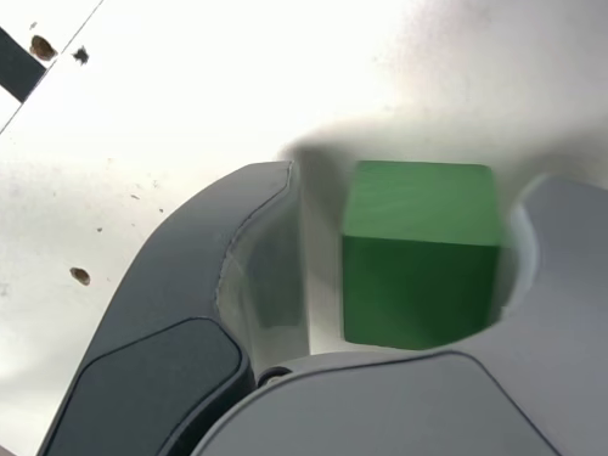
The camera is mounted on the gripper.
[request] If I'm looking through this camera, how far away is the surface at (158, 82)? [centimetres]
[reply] 14.9
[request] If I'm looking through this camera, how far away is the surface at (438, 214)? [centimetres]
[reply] 11.9
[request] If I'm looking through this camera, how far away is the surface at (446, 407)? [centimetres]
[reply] 5.5
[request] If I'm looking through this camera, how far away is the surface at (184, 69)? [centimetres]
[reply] 14.4
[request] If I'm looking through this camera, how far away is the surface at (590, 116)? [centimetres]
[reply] 12.8
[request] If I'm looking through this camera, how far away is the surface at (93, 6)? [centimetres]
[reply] 13.8
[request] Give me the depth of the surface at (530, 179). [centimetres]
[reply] 14.2
